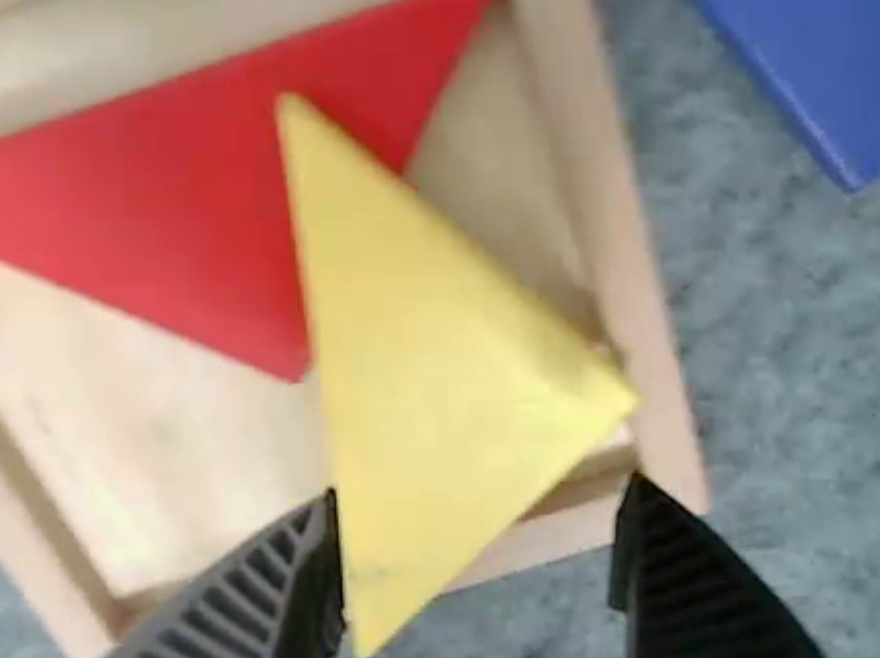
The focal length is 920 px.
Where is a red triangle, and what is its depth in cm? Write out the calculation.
Location: (144, 199)
Edge pixels: (176, 78), (280, 376)
Span in the image = sqrt((280 - 176)^2 + (376 - 78)^2) = 316 px
True span ≈ 4.9 cm
Distance = focal length * true span / span in the image = 920 * 4.9 / 316 = 14.3 cm
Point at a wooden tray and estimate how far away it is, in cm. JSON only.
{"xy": [111, 454], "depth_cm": 16.3}
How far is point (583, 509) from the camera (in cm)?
16.7
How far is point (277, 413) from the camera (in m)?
0.16
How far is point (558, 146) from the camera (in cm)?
13.7
